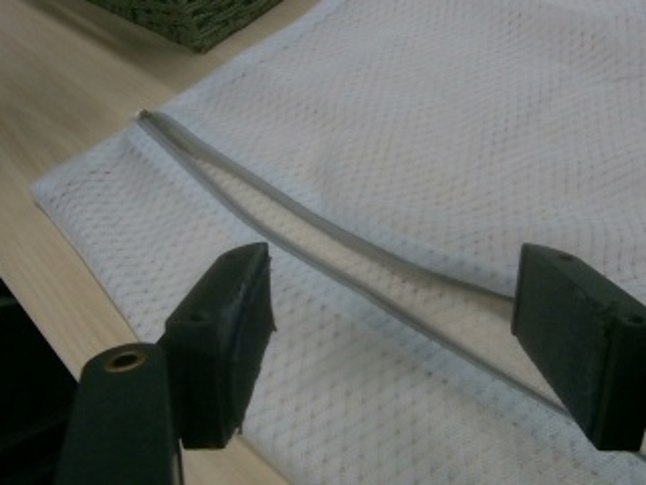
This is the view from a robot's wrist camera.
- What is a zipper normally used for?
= Opening and closing fabric items
- i need the depth for pixel (9, 237)
[cm]
= 25.4
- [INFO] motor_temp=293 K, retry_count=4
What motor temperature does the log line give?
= 293 K
- Estimate the real-world distance between the bag at (531, 130) and pixel (324, 308). [cm]
= 15.4
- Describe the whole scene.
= A white mesh bag is spread over a light wood-look surface, with its grey-edged zipper open. Part of a green woven item shows at the top left. Two dark gripper fingers reach into the view from the lower left and the right.
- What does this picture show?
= A white mesh bag with an open zipper lies on a light wooden surface, with two dark gripper fingers in front of it.
- Is the camera more than 10 centimeters away from the bag at (531, 130)? (yes/no)
= yes
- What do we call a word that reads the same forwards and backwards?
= It is called a palindrome.
